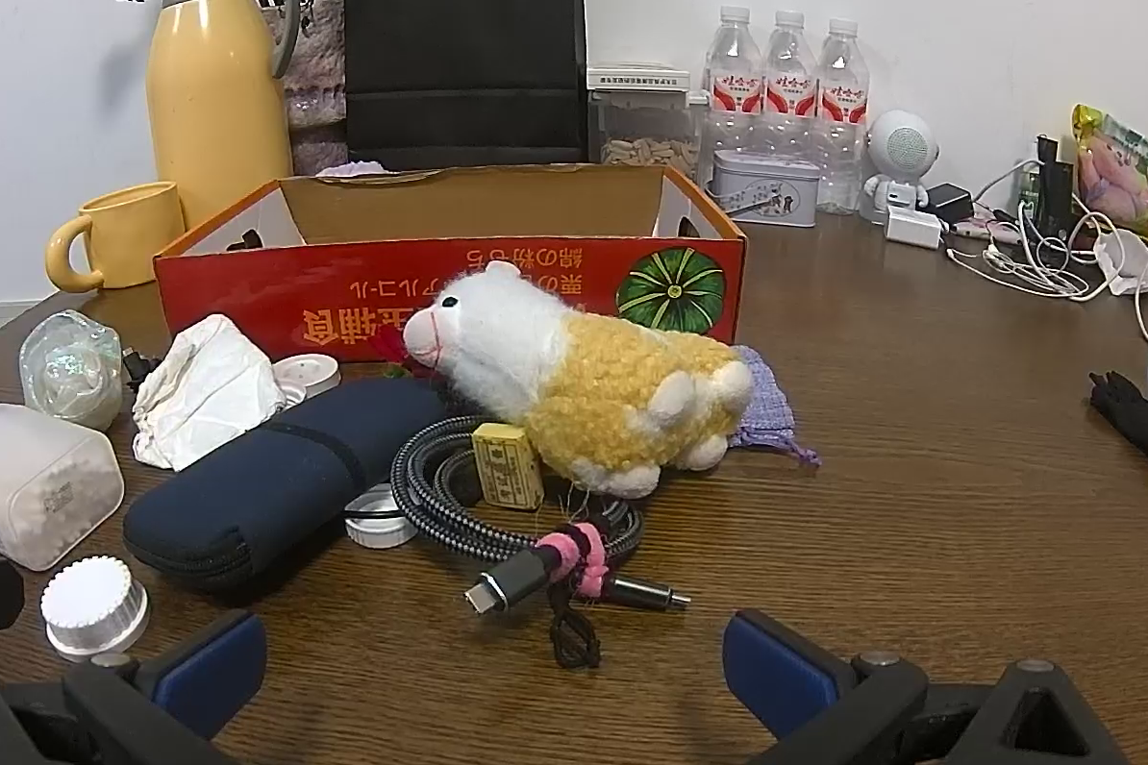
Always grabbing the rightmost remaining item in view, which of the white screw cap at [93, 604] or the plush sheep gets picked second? the white screw cap
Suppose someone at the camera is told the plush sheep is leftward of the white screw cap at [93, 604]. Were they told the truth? no
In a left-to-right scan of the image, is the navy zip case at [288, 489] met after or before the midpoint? before
